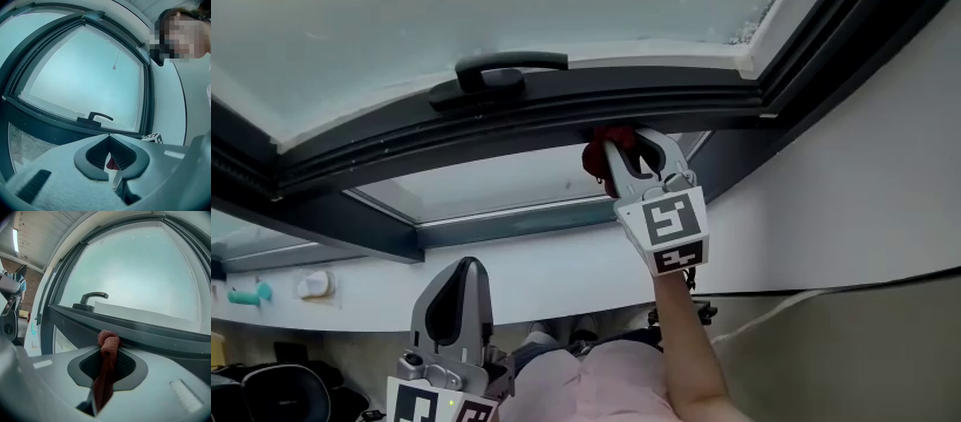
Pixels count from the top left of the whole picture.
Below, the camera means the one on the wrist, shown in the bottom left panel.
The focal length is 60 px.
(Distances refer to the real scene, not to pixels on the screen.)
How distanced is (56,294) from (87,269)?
1.047ft

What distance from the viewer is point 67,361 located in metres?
0.050

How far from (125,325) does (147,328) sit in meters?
0.037

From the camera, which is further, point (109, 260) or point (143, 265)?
point (109, 260)

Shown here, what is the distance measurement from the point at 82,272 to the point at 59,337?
0.517 m

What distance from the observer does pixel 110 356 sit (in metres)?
0.084

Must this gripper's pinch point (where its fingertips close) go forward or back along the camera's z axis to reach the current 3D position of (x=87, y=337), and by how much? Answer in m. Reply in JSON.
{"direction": "forward", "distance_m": 0.030}

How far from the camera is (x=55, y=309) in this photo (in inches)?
10.43

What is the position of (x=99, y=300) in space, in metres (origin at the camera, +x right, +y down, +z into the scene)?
(-0.024, -0.057, 0.227)

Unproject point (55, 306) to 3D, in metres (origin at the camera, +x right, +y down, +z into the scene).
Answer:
(-0.263, -0.049, 0.283)

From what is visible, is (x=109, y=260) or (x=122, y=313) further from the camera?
(x=109, y=260)

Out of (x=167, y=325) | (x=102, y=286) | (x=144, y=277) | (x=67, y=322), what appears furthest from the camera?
(x=102, y=286)

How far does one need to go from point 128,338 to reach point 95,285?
0.831 feet

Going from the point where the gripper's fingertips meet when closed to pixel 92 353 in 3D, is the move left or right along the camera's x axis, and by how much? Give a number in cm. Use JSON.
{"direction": "left", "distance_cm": 1.8}

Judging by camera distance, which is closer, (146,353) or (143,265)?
(146,353)

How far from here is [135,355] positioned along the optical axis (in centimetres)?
6.2

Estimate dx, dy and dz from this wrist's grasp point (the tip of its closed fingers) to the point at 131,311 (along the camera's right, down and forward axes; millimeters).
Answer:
(71, -64, 55)

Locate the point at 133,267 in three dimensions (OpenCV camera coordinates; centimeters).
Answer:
(9.8, -17.5, 17.4)

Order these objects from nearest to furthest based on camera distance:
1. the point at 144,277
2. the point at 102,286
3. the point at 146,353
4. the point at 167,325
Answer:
the point at 146,353
the point at 167,325
the point at 144,277
the point at 102,286

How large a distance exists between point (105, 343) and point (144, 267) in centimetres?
25.5

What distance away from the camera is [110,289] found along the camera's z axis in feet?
0.693

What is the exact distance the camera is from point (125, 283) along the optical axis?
18.4 centimetres

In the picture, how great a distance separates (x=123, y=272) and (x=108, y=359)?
0.256 m

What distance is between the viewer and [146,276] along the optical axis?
0.150 metres

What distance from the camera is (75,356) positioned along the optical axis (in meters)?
0.059

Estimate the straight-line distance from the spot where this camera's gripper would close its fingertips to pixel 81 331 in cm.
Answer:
7.9

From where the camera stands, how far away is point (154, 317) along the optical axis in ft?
0.426
